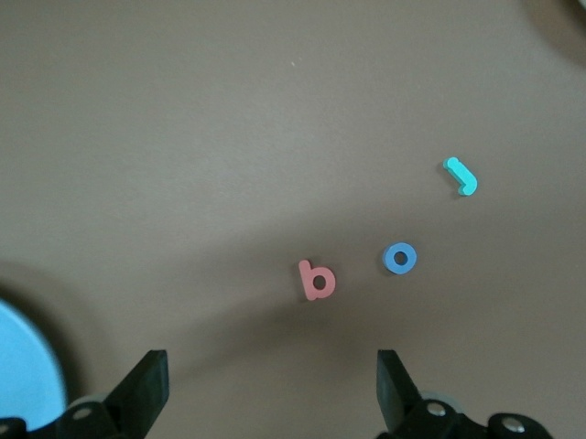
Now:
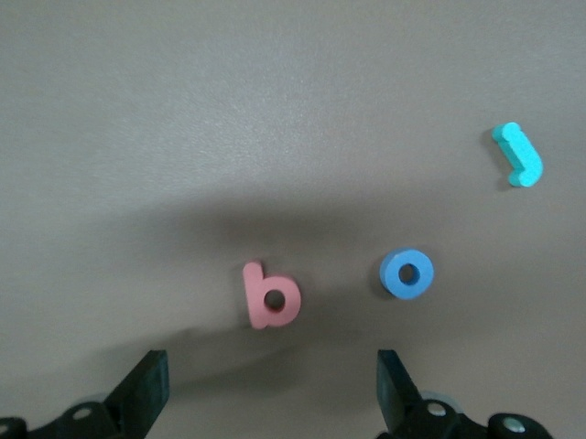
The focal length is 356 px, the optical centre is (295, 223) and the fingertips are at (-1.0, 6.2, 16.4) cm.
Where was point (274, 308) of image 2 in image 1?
[319, 287]
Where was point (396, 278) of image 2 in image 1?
[393, 261]
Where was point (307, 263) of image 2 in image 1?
[336, 258]
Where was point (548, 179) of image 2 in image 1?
[482, 189]
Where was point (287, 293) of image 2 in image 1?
[327, 277]
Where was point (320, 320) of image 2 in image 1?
[348, 293]
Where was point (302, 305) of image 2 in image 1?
[336, 283]
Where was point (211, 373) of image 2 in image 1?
[284, 331]
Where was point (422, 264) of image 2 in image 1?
[408, 251]
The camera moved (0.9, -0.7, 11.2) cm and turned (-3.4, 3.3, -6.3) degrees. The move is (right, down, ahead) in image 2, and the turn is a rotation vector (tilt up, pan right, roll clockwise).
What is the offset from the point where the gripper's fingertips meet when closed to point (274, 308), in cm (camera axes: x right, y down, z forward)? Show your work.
In image 1: (319, 287)
Lens distortion: small
Corrected for the turn = (319, 287) rotated by (3.4, -3.3, 6.3) degrees = (292, 266)
Shift in y = 266 - 308 = -42 px
Pixels from centre = 266 - 223 = 43 px
Depth = (focal length * move down - pixels from centre * move ahead) / shift = (356 * (-0.7) - 43 * 11.2) / (-42) = (-249.2 - 481.6) / (-42) = -730.8 / (-42) = 17.4 cm
Right of the camera = (x - centre x) * depth / focal length = (274 - 295) * 17.4 / 356 = -1.0 cm
Down from the camera = (y - centre y) * depth / focal length = (308 - 223) * 17.4 / 356 = 4.2 cm
From the fingertips = (right, down, depth) - fingertips = (-1.0, 4.2, 17.4) - (-1.0, 6.2, 16.4) = (0.0, -2.0, 1.0) cm
If I closed now, would that point be between the fingertips? no
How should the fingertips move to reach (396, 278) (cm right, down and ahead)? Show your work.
In image 1: (393, 261)
Lens distortion: small
Corrected for the turn = (393, 261) rotated by (3.4, -3.3, 6.3) degrees = (367, 249)
Shift in x = 367 - 396 = -29 px
Pixels from centre = 367 - 295 = 72 px
Depth = (focal length * move right - pixels from centre * move ahead) / shift = (356 * 0.9 - 72 * 11.2) / (-29) = (320.4 - 806.4) / (-29) = -486 / (-29) = 16.8 cm
Right of the camera = (x - centre x) * depth / focal length = (396 - 295) * 16.8 / 356 = 4.8 cm
Down from the camera = (y - centre y) * depth / focal length = (278 - 223) * 16.8 / 356 = 2.6 cm
From the fingertips = (right, down, depth) - fingertips = (4.8, 2.6, 16.8) - (-1.0, 6.2, 16.4) = (5.8, -3.6, 0.4) cm
If I closed now, would that point be between the fingertips? no
